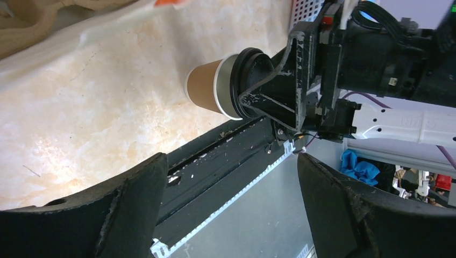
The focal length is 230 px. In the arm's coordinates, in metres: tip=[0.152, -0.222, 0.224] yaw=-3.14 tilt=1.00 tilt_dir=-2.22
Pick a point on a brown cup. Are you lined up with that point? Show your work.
Brown cup: pixel (208, 93)
Where the gripper would land if lowered vertically: (120, 127)
Gap right in the picture ≈ 0.088 m
Gap up in the picture ≈ 0.043 m
Picture right, in the arm's axes = (cos(yaw), sin(yaw)) = (cos(-3.14), sin(-3.14)) = (-1.000, -0.002)
Picture up, in the arm's axes = (-sin(yaw), cos(yaw)) = (0.002, -1.000)
Move = gap right × picture right + gap up × picture up = 0.088 × (-1.000, -0.002) + 0.043 × (0.002, -1.000) = (-0.088, -0.043) m
Target = tip + move = (0.152, -0.222) + (-0.088, -0.043) = (0.064, -0.265) m
Length of the move = √((-0.088)² + (-0.043)²) = 0.098 m
Lined up (within 0.02 m)? 0.098 ≥ 0.02, so no
